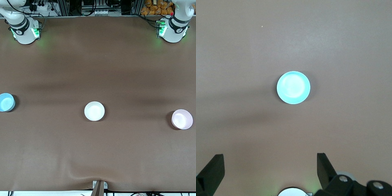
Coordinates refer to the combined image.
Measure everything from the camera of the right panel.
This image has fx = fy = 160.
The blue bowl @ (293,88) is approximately 12.5 centimetres in width.
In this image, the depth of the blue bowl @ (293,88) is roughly 60.2 centimetres.
